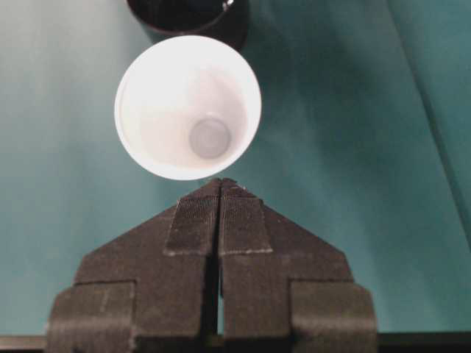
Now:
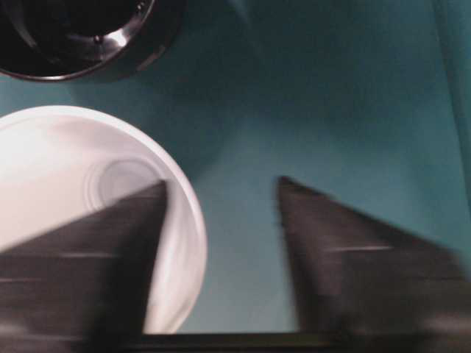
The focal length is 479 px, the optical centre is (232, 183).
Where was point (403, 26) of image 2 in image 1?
[381, 38]
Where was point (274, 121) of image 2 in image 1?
[303, 95]
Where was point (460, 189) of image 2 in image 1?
[431, 135]
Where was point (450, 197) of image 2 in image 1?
[425, 141]
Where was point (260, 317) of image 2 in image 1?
hidden
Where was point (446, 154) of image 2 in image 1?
[418, 112]
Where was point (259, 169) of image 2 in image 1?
[294, 125]
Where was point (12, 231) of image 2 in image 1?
[146, 131]
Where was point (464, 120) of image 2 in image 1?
[427, 91]
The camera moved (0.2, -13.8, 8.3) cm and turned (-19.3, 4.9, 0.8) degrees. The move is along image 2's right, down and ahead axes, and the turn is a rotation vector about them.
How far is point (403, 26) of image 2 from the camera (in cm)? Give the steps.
In image 1: (381, 38)
Lens distortion: small
With the camera's turn undone = (381, 38) rotated by (19.3, -4.9, -0.8) degrees = (356, -162)
Shift in y = -162 - 26 = -188 px
Pixels from centre = -162 - 183 = -345 px
Depth = (focal length * move down - pixels from centre * move ahead) / shift = (479 * (-13.8) - (-345) * 8.3) / (-188) = (-6610.2 - (-2863.5)) / (-188) = -3746.7 / (-188) = 19.9 cm
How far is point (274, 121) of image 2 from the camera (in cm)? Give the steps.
In image 1: (303, 95)
Lens distortion: small
With the camera's turn undone = (303, 95) rotated by (19.3, -4.9, -0.8) degrees = (265, -89)
Shift in y = -89 - 121 = -210 px
Pixels from centre = -89 - 183 = -272 px
Depth = (focal length * move down - pixels from centre * move ahead) / shift = (479 * (-13.8) - (-272) * 8.3) / (-210) = (-6610.2 - (-2257.6)) / (-210) = -4352.6 / (-210) = 20.7 cm
